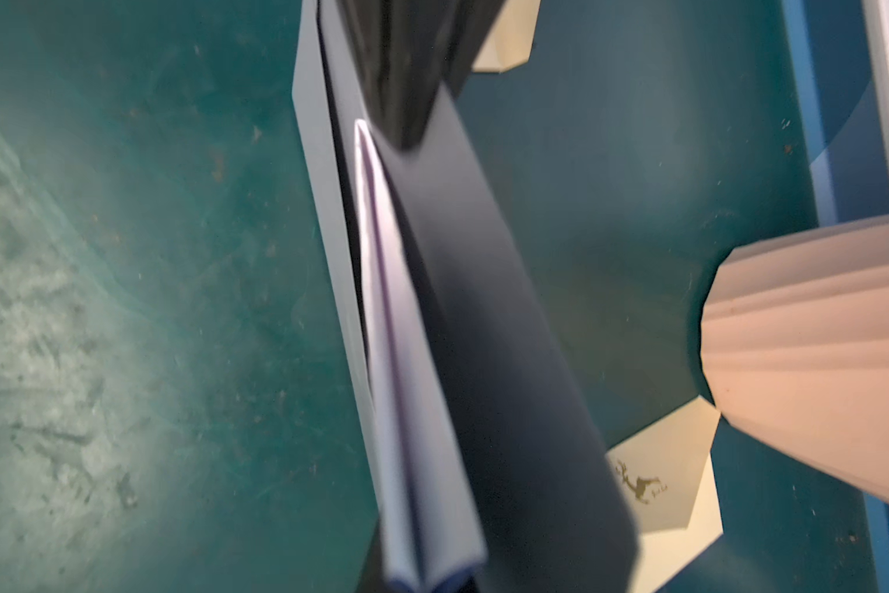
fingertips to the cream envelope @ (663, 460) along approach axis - 14.8 cm
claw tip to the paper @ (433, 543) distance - 3.6 cm
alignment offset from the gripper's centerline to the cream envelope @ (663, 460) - 20.0 cm to the right / 17.0 cm down
